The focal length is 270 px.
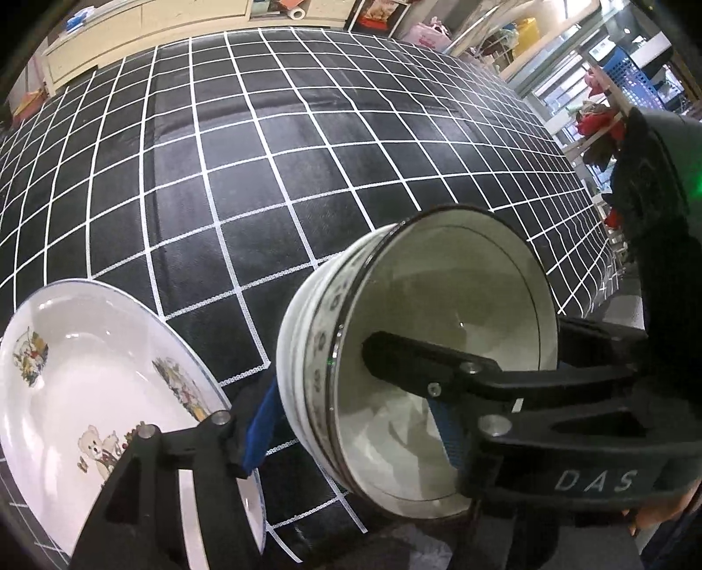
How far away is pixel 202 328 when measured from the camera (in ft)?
0.411

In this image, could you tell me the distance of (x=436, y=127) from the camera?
0.256 metres

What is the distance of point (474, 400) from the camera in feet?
0.231

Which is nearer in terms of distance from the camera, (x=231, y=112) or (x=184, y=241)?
(x=184, y=241)

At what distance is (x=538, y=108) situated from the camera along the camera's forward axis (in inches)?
52.16

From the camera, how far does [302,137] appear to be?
18.1cm

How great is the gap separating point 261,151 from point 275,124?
3.4cm

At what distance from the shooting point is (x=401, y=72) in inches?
11.36

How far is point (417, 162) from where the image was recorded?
21.9 cm

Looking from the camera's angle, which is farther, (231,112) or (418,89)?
(418,89)

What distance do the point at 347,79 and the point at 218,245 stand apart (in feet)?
0.802

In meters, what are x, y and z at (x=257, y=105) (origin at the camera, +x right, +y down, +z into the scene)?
(-0.081, -0.160, 0.177)

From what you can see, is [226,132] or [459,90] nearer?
[226,132]

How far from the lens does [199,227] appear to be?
13.7 centimetres

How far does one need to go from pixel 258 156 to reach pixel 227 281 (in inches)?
3.67

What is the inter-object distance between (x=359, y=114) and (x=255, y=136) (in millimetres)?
106

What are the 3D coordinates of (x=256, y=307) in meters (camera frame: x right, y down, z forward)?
(-0.053, 0.007, 0.140)
